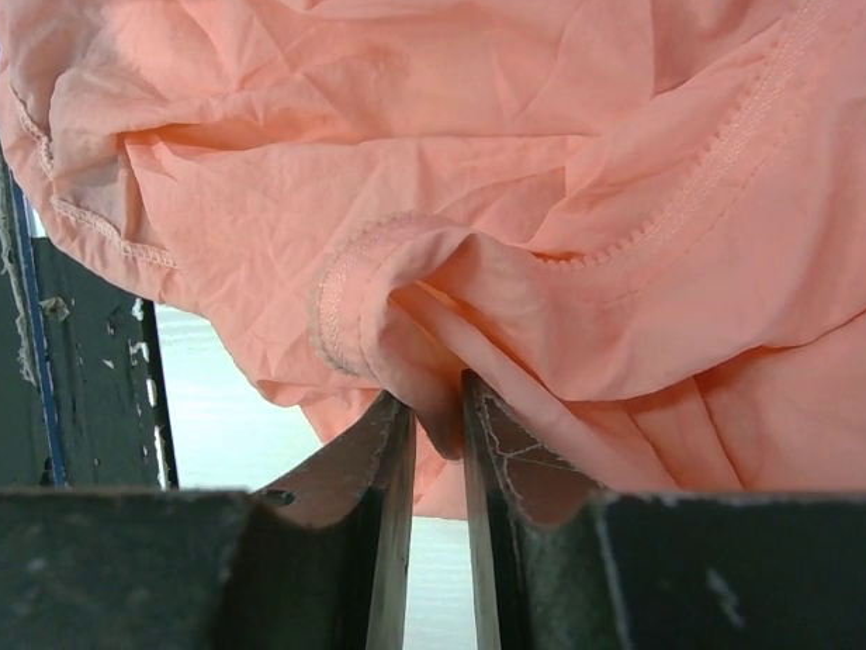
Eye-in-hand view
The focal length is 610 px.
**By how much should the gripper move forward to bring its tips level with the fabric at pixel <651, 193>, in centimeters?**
3.2 centimeters

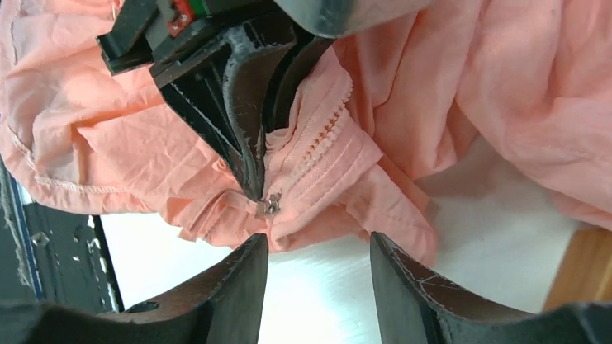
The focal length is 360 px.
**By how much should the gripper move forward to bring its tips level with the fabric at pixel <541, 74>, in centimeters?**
6.0 centimeters

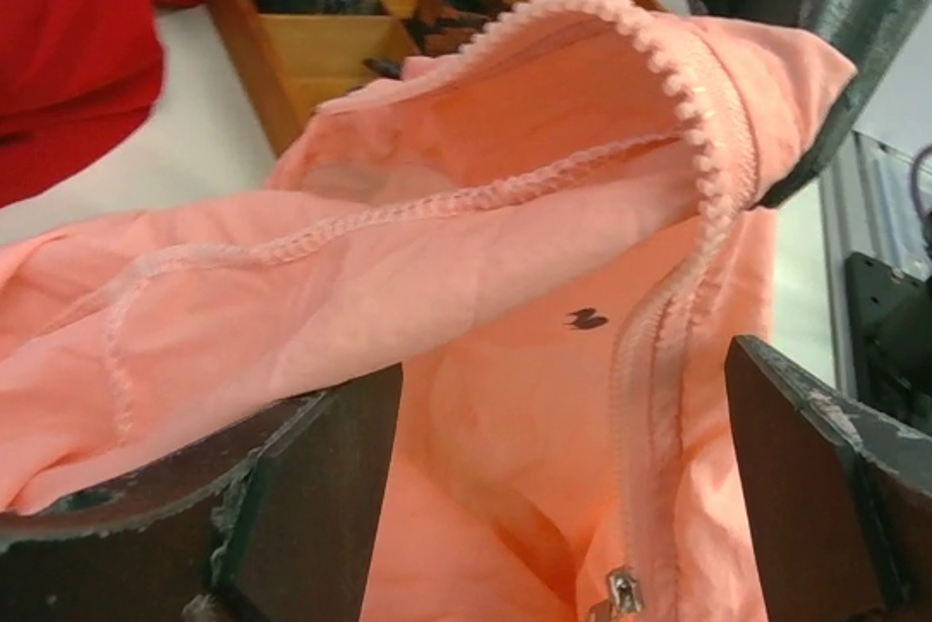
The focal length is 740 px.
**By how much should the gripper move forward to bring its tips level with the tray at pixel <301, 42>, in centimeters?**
29.5 centimeters

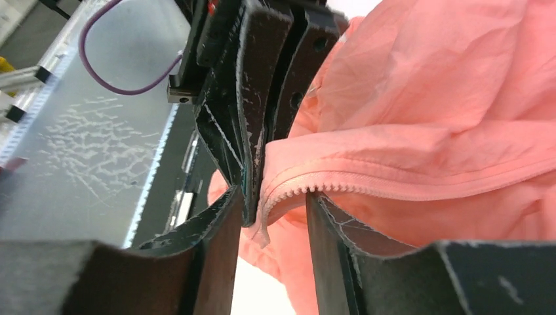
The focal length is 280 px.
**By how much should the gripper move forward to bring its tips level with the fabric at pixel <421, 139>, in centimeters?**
1.8 centimeters

